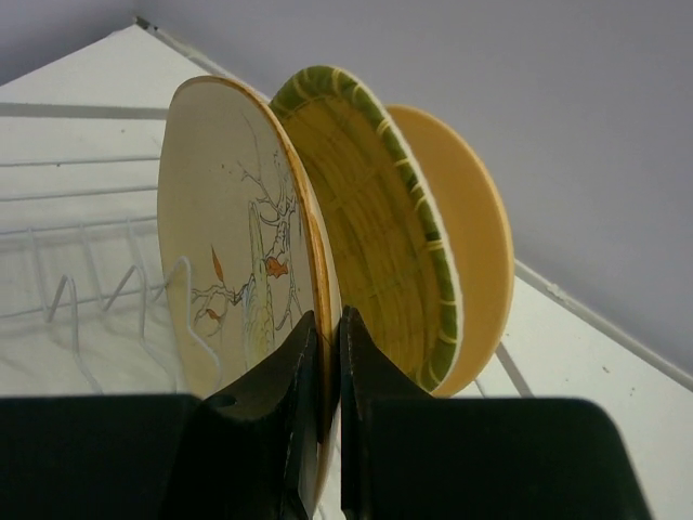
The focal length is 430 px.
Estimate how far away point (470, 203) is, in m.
0.221
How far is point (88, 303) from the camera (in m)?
0.297
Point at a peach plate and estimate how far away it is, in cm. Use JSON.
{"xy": [471, 238], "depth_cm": 22.3}
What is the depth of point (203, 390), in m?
0.256
